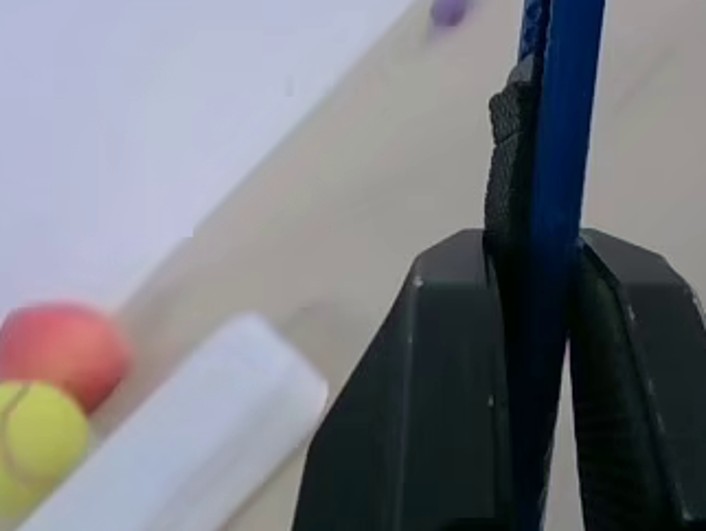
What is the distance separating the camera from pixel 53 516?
0.38 metres

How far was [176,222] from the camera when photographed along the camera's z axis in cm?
66.2

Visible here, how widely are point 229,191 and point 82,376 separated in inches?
8.58

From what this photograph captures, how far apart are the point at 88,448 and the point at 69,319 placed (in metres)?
0.09

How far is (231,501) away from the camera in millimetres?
330

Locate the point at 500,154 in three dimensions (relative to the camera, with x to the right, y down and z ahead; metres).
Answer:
(0.016, -0.012, 0.090)

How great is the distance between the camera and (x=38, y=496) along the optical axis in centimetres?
43.4

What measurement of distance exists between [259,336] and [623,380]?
30.7 centimetres

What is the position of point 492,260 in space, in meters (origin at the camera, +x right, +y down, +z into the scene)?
(0.014, -0.001, 0.087)

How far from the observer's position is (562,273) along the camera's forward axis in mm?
83

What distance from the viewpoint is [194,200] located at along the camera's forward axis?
2.175ft

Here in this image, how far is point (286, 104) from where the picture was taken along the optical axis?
667mm

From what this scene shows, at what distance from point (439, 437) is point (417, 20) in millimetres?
659

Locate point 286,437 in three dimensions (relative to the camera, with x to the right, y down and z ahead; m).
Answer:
(-0.024, 0.063, 0.331)

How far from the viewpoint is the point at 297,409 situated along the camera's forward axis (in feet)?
1.09

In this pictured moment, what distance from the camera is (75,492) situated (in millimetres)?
383
